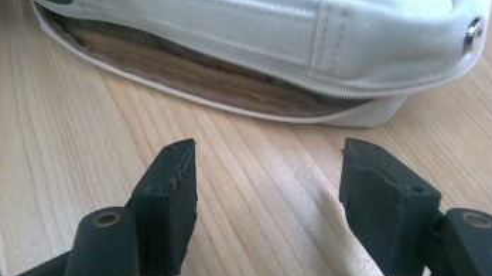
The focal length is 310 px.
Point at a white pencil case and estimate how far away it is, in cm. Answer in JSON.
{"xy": [290, 48], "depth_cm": 10.6}
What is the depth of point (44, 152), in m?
0.145
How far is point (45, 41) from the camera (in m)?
0.178
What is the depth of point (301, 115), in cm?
13.2
